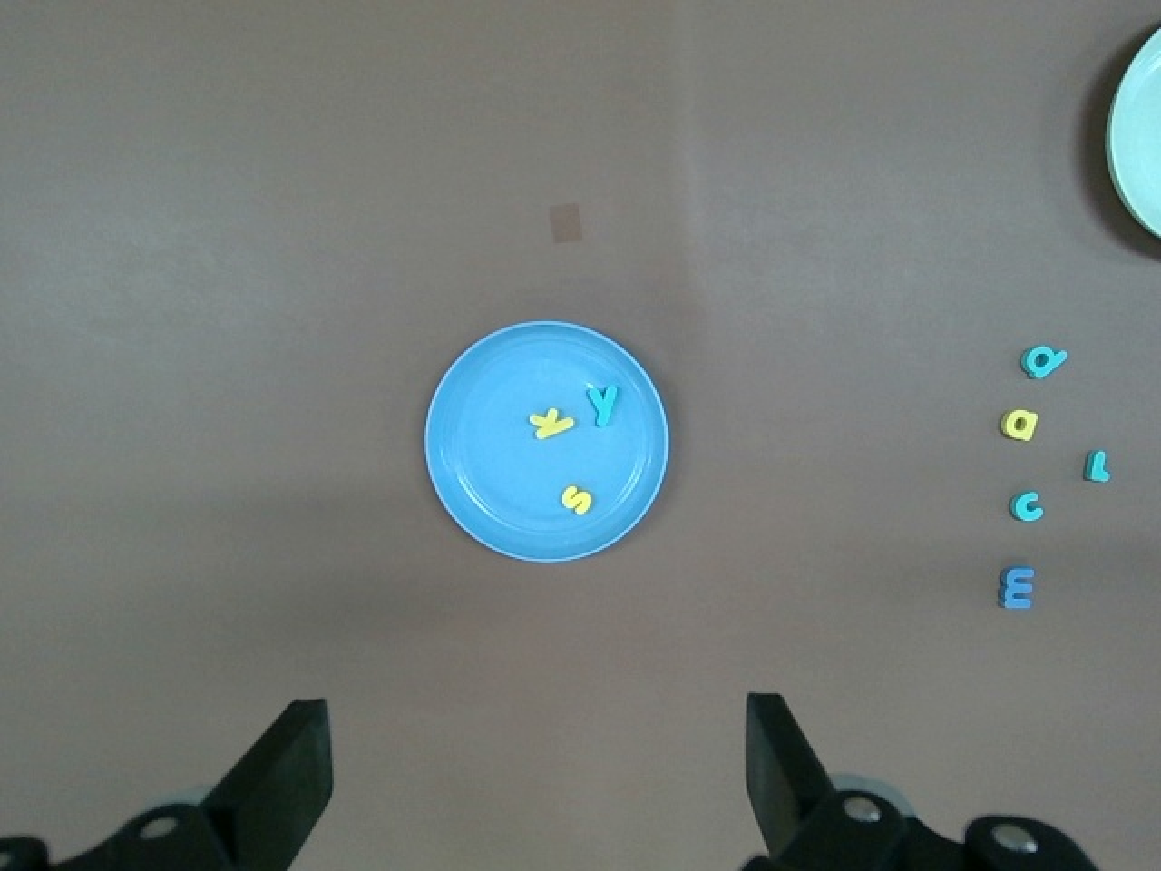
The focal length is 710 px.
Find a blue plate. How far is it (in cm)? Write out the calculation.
Position in the image: (501, 479)
Opposite edges: (461, 357), (631, 527)
Apparent size = sqrt((631 - 461)^2 + (527 - 357)^2) = 240 px
Real size ≈ 19.8 cm
Depth = focal length * real size / apparent size = 710 * 19.8 / 240 = 58.6 cm
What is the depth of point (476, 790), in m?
0.638
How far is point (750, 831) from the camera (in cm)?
64.4
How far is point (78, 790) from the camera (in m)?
0.636
